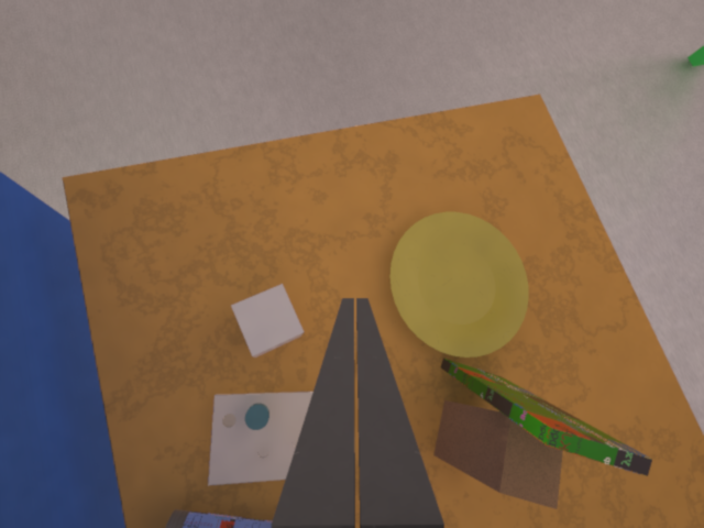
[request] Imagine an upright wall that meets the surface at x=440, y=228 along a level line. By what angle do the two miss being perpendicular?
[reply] 14 deg
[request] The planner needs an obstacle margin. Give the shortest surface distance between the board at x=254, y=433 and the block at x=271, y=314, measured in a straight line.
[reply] 4.1 cm
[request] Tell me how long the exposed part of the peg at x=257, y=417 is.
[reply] 2.1 cm
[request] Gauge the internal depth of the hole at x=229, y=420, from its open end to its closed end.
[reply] 0.6 cm
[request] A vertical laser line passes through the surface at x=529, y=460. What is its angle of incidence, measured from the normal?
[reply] 0 deg
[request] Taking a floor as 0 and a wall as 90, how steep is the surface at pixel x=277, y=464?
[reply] 0 deg
